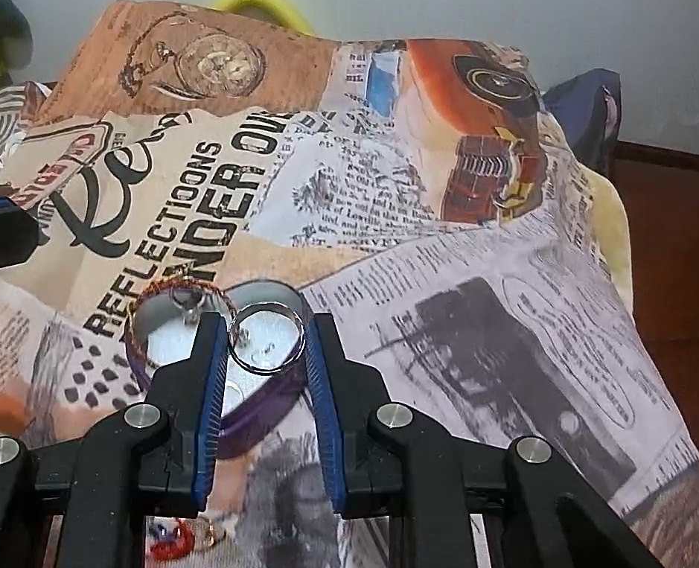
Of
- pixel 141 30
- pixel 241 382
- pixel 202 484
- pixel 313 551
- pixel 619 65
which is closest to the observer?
pixel 202 484

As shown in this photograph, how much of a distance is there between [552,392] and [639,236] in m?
1.390

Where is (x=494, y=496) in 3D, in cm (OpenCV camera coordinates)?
(2.7, 3.8, 7.4)

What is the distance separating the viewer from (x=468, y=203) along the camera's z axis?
1.327 feet

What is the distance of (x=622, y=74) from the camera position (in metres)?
1.334

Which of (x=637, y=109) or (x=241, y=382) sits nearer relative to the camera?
(x=241, y=382)

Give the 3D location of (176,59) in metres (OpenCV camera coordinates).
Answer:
(-0.232, -0.307, 0.545)

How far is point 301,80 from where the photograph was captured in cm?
61.4

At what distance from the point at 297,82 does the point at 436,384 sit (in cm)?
49.9

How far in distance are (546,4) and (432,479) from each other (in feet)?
5.134

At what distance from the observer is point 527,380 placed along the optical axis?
24.6 centimetres

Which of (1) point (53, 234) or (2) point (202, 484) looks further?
(1) point (53, 234)

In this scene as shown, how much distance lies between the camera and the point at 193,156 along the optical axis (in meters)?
0.377

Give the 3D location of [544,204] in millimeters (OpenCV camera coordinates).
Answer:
(186, -67, 403)

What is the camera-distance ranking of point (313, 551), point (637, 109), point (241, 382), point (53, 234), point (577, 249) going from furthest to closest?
1. point (637, 109)
2. point (577, 249)
3. point (53, 234)
4. point (241, 382)
5. point (313, 551)

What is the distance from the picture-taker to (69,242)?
0.990 feet

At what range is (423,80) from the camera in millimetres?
637

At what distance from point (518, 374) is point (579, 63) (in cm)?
151.0

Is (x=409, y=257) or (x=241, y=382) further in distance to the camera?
(x=409, y=257)

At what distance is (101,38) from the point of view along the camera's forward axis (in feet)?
1.857

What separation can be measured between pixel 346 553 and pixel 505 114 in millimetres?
600

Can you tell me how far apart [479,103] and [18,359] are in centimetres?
63.7

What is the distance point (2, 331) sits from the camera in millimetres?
222
